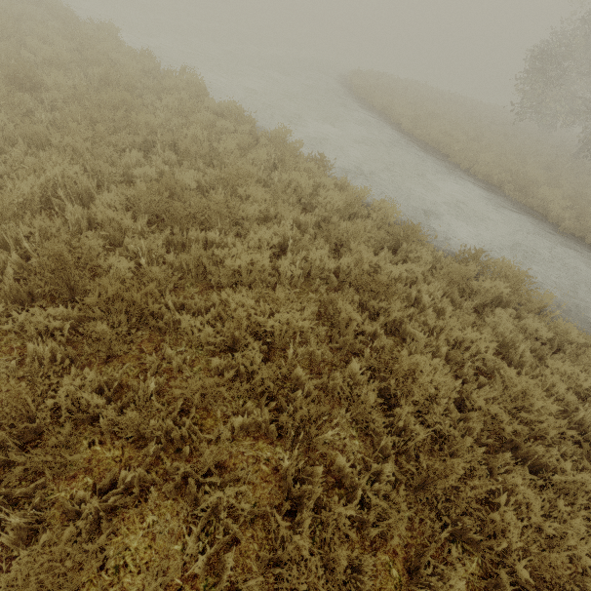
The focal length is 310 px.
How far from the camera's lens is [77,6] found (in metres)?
16.0

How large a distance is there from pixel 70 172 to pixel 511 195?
13575 millimetres

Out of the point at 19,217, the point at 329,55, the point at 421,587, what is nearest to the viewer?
the point at 421,587

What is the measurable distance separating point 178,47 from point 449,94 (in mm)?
22729

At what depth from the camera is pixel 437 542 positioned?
2814 mm

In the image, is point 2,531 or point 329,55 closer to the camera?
point 2,531

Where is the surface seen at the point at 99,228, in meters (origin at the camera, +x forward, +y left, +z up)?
(4.35, 2.68, 0.91)

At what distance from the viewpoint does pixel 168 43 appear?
1595 centimetres

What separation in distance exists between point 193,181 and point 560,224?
39.7ft

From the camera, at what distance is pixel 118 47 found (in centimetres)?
1054

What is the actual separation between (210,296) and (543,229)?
11.3m

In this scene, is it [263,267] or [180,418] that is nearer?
[180,418]

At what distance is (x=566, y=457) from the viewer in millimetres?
3529

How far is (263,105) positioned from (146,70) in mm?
4141

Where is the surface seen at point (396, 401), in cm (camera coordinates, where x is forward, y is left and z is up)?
(350, -115, -120)

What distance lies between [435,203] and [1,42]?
12296 millimetres

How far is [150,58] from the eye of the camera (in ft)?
32.7

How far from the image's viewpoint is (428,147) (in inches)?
543

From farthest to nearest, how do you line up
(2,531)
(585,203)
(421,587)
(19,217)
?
(585,203) > (19,217) > (421,587) > (2,531)

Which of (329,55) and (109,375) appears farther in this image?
(329,55)

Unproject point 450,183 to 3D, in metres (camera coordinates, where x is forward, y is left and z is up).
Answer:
(11.20, -5.57, 4.01)

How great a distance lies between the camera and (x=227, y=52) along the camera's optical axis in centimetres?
1824

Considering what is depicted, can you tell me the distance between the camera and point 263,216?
218 inches
